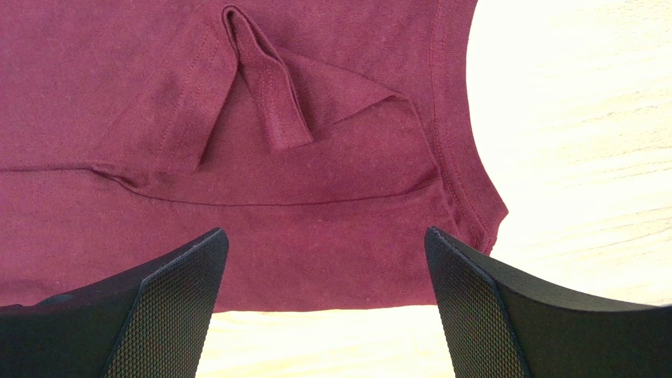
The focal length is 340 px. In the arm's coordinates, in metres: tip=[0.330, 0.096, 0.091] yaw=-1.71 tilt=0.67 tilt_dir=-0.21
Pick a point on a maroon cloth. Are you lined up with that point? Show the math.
Maroon cloth: pixel (258, 117)
Spot straight below the gripper: (324, 198)
Offset right in the picture ≈ -0.040 m
Offset up in the picture ≈ 0.054 m
Picture right, in the arm's axes = (cos(yaw), sin(yaw)) = (cos(-1.71), sin(-1.71)) = (-0.139, -0.990)
Picture up, in the arm's axes = (-sin(yaw), cos(yaw)) = (0.990, -0.139)
Move = offset right * picture right + offset up * picture up = -0.040 * (-0.139, -0.990) + 0.054 * (0.990, -0.139) = (0.059, 0.032) m
Target = tip + move = (0.330, 0.096) + (0.059, 0.032) = (0.389, 0.128) m
Length of the move = sqrt(0.059^2 + 0.032^2) = 0.067 m
Lined up (within 0.02 m)? 0.067 >= 0.02, so no
